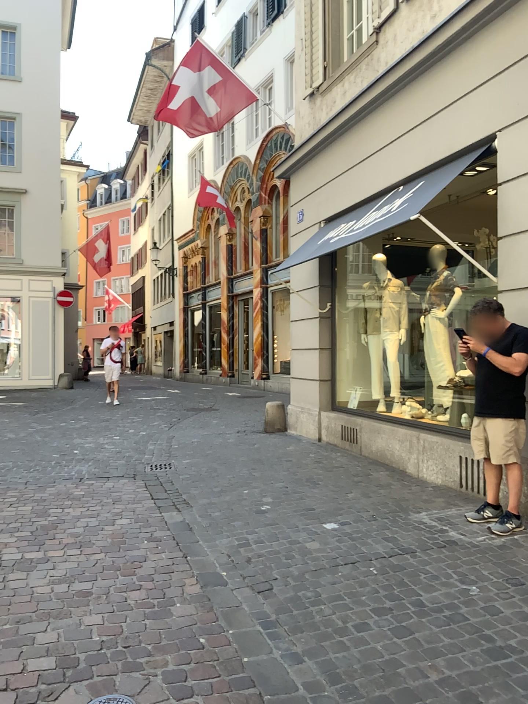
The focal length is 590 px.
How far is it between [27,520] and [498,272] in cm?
392

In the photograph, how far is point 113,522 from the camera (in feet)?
13.9

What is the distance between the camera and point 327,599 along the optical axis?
2994mm

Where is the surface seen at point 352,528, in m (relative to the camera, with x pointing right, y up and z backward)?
(0.60, -1.22, -4.06)

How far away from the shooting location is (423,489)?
4.99m

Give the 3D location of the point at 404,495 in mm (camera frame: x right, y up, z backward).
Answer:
(1135, -1183, -4824)

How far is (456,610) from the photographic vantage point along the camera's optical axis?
111 inches

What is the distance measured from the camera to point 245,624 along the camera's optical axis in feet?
9.08

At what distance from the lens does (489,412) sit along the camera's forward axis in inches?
154

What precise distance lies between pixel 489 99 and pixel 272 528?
3.61 m

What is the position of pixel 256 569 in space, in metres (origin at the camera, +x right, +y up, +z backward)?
(-0.05, -1.27, -3.42)

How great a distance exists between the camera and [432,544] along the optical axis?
3689 millimetres

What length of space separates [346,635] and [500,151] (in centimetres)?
355

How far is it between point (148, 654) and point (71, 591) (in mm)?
784

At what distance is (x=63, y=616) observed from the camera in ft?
9.16

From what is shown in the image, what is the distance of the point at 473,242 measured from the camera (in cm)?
454

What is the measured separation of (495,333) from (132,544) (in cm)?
276
